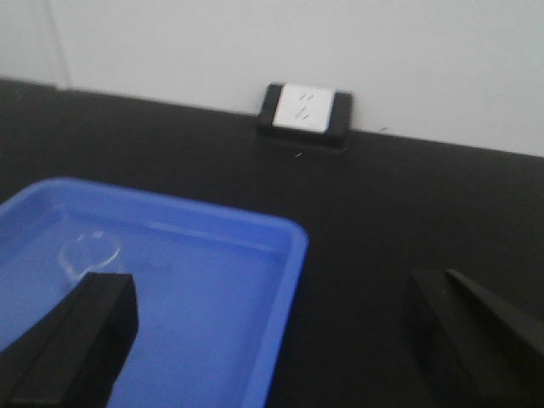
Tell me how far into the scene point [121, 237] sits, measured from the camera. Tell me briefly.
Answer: Approximately 47.3 cm.
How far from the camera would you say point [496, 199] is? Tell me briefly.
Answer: About 58.0 cm.
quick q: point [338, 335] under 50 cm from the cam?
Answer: yes
